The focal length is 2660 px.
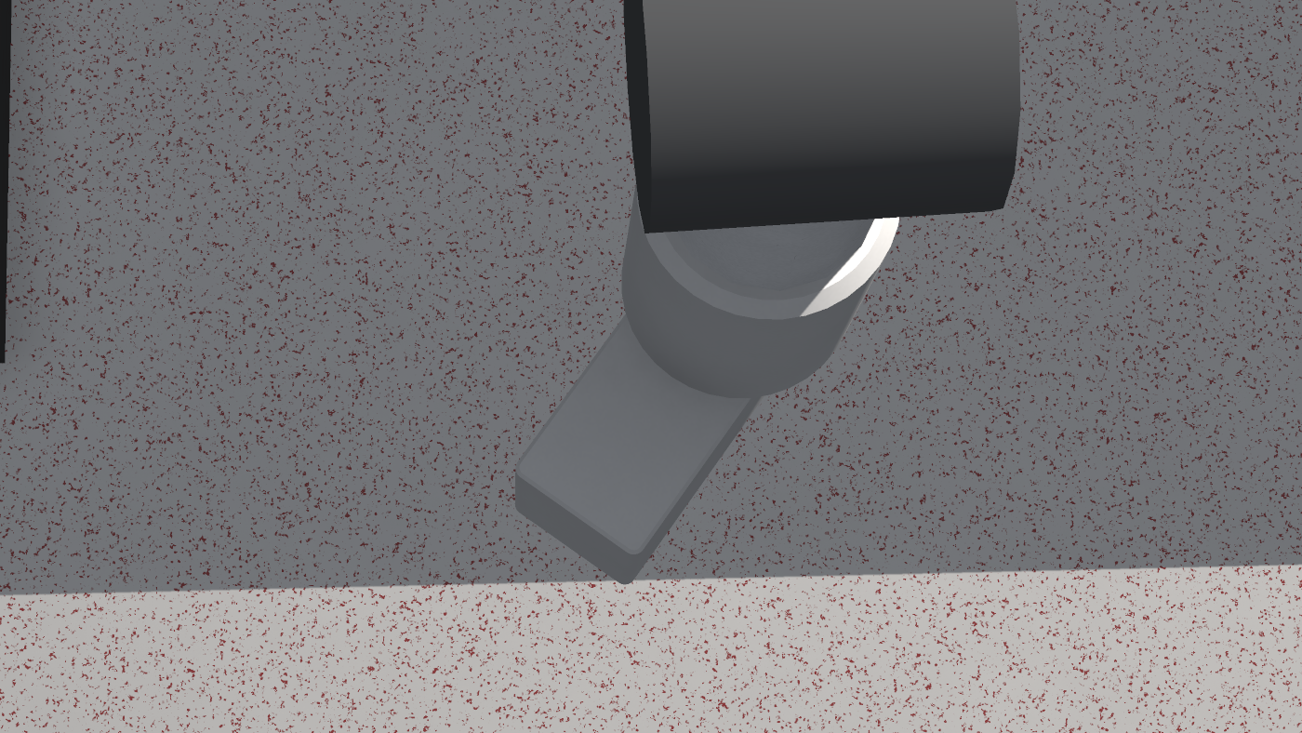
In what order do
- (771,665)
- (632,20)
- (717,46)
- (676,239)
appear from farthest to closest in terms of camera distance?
(771,665)
(676,239)
(632,20)
(717,46)

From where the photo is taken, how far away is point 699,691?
1.540m

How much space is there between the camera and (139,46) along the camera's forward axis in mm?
1600

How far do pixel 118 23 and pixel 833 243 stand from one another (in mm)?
1196

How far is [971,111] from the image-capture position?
1.356 ft

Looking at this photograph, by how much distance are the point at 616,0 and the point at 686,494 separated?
106.8cm

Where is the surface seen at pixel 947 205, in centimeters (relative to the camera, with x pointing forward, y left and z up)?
(43.0, -4.8, 2.6)

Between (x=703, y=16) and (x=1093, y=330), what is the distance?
3.981ft

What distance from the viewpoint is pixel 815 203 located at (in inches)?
16.73

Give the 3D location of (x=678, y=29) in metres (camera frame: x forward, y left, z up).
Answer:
(0.408, -0.004, 0.052)

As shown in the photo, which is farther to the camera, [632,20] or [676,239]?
[676,239]

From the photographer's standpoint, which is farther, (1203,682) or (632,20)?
(1203,682)

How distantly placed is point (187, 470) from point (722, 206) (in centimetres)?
116.5

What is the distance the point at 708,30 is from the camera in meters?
0.409

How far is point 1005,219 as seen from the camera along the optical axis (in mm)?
1605

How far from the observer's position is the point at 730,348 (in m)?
0.527

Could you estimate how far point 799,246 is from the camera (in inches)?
18.47

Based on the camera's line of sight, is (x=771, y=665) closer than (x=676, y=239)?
No

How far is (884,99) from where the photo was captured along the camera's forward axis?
412mm

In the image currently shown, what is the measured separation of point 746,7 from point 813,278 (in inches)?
3.84

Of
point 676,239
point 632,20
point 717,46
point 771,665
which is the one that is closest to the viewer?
point 717,46

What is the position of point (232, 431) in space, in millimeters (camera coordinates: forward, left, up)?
(1557, 246, -38)

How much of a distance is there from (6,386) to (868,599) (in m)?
0.520
